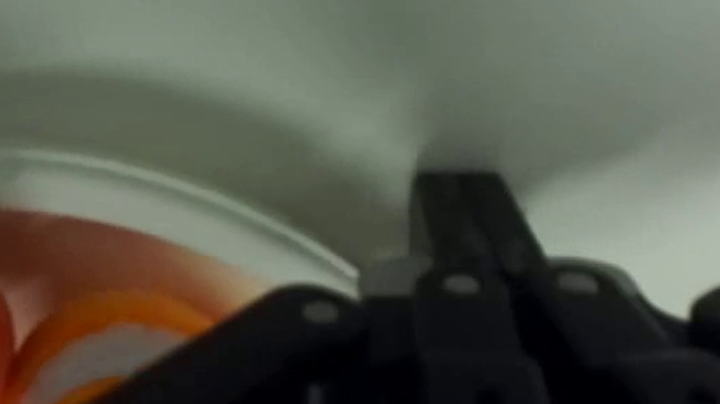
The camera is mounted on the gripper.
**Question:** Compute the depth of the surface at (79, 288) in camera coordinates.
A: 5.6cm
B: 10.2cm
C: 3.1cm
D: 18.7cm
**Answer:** D

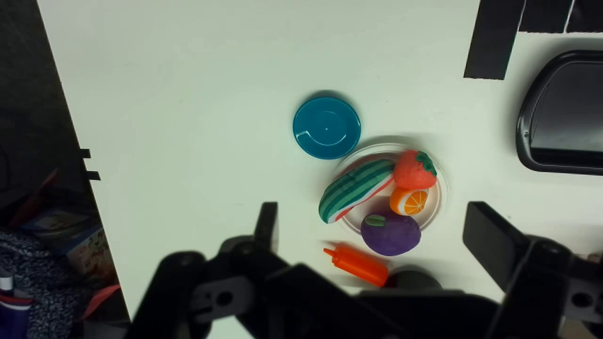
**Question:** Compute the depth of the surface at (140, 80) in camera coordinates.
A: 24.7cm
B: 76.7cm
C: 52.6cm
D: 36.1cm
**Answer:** C

